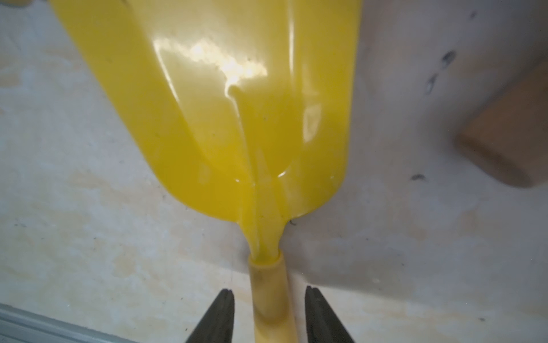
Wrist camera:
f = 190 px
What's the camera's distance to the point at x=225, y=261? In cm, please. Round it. It's roughly 11cm from the lens.
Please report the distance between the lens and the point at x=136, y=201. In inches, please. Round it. The camera is 4in from the point at x=136, y=201.
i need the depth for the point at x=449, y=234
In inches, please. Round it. Depth: 3in.
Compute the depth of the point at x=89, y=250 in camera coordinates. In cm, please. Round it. Looks like 12cm.
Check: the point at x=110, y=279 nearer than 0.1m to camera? no
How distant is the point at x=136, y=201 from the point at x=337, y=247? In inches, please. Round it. My estimate is 4in.
